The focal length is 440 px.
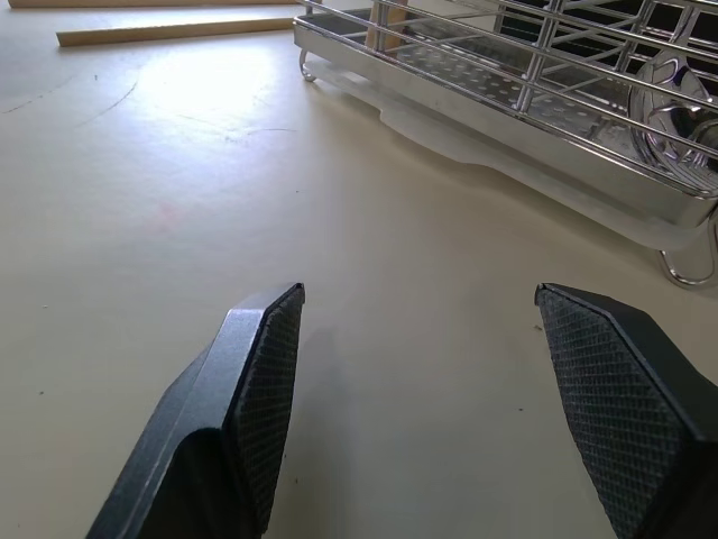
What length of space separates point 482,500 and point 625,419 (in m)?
0.036

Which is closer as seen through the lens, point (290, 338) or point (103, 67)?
point (290, 338)

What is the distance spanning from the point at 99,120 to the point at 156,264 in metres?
0.112

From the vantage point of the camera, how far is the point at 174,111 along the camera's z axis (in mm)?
216

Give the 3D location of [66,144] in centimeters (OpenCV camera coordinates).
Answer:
(-12.1, -5.3, 18.3)

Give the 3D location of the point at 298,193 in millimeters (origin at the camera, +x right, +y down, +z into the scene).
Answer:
(-21, -29, 171)

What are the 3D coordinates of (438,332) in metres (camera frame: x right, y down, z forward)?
(0.023, 0.017, 0.121)

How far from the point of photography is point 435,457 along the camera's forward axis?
95mm

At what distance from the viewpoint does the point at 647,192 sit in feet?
0.479

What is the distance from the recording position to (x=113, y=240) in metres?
0.141

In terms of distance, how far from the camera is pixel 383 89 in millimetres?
216

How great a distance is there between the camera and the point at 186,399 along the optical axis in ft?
0.205

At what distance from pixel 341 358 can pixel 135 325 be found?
5.6 centimetres

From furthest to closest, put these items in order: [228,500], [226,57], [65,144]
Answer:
[226,57] → [65,144] → [228,500]

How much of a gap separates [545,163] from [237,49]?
22.7 centimetres

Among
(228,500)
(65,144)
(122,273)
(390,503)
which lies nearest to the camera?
(228,500)

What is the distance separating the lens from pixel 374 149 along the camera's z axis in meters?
0.207

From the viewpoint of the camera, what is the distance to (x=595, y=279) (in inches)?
5.76

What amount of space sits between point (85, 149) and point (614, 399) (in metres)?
0.202

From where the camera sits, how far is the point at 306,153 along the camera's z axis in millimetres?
197

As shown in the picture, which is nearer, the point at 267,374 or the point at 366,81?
the point at 267,374

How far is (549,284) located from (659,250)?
0.280ft

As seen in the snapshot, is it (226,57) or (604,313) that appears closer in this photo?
(604,313)
